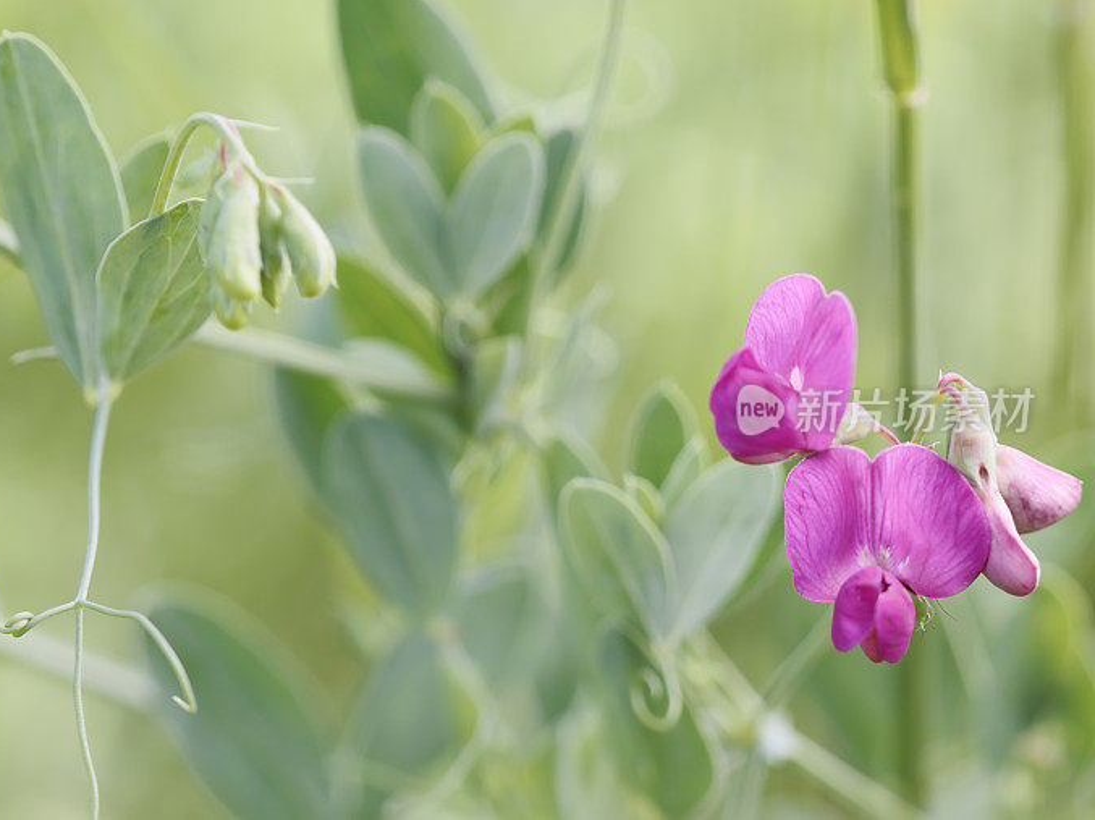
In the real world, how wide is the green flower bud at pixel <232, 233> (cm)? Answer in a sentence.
For the green flower bud at pixel <232, 233>, the width is 0.5 cm.

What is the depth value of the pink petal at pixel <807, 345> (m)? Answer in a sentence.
In camera coordinates, the pink petal at pixel <807, 345> has a depth of 0.186 m.

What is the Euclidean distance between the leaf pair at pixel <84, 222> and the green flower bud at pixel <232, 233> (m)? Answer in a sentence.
Measured point to point, the leaf pair at pixel <84, 222> and the green flower bud at pixel <232, 233> are 0.032 m apart.

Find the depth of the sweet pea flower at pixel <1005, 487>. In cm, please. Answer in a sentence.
The sweet pea flower at pixel <1005, 487> sits 18.6 cm from the camera.

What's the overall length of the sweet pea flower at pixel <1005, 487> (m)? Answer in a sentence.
The longest side of the sweet pea flower at pixel <1005, 487> is approximately 0.019 m.

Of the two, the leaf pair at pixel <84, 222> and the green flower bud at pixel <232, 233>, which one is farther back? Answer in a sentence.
Of the leaf pair at pixel <84, 222> and the green flower bud at pixel <232, 233>, the one with the larger depth is the leaf pair.

